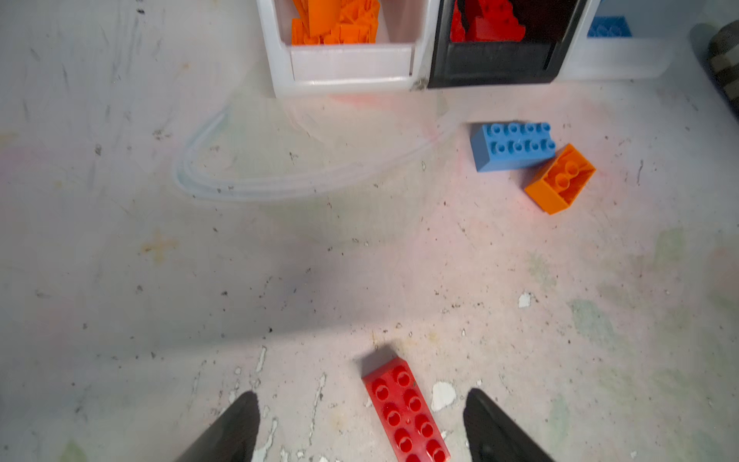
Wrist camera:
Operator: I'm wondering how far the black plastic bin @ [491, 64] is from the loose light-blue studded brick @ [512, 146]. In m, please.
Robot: 0.064 meters
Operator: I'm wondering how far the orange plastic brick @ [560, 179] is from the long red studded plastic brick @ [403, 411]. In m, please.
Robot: 0.219 meters
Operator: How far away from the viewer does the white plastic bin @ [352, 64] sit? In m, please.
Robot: 0.190 meters
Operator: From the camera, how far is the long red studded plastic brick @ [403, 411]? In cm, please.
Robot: 16.8 centimeters
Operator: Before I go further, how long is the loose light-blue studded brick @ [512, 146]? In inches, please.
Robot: 2.7 inches
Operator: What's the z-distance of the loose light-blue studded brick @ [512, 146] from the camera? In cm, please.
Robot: 21.6 centimeters
